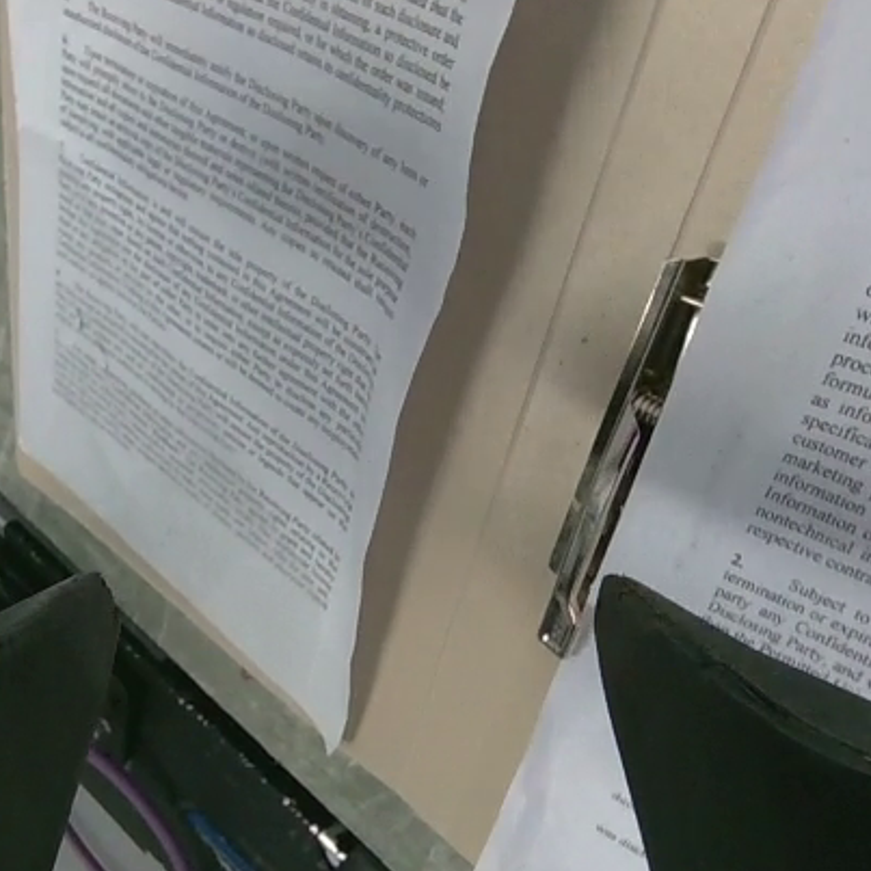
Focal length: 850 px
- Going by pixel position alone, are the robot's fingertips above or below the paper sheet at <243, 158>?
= Below
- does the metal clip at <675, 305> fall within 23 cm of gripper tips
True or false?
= True
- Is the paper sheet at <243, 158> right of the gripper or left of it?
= left
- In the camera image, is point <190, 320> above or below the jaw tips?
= Above
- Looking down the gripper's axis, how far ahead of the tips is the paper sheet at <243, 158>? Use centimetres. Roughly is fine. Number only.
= 15
